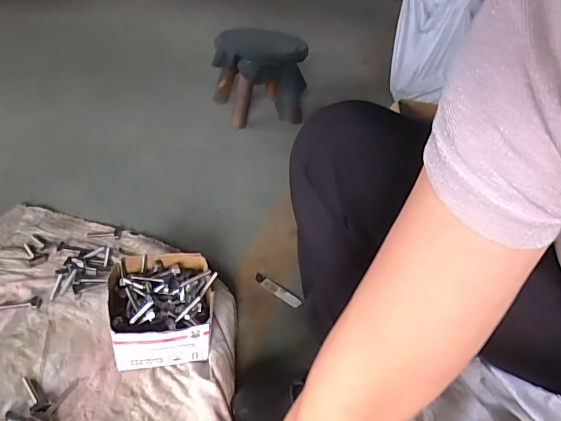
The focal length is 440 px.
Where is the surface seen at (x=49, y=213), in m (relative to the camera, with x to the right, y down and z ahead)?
(-0.457, 0.006, 0.870)

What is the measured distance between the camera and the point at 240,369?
0.62m

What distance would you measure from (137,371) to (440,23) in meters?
1.40

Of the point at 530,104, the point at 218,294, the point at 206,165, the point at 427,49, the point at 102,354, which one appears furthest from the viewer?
the point at 427,49

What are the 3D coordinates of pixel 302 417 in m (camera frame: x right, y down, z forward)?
(0.014, 0.133, 0.283)

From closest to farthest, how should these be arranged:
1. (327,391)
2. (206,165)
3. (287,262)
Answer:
(327,391)
(287,262)
(206,165)

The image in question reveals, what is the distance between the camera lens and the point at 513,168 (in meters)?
0.19

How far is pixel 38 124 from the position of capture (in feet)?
5.00

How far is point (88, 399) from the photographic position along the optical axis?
580 millimetres

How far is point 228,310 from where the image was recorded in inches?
27.48

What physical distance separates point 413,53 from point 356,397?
4.954ft

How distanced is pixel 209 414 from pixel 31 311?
0.33m

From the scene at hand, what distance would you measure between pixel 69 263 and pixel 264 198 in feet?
1.44

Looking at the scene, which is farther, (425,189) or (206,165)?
(206,165)

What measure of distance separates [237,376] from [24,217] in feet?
1.78

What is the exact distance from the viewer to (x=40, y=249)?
0.78 meters

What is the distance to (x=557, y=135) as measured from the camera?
17.6 cm

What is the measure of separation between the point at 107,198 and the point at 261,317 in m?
0.46

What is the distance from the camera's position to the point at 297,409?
11.29 inches

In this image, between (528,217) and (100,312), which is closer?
(528,217)

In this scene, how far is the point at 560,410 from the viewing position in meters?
0.41

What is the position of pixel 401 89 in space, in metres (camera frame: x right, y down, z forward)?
(0.413, -0.413, 1.509)

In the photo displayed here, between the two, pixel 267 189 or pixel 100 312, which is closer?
pixel 100 312
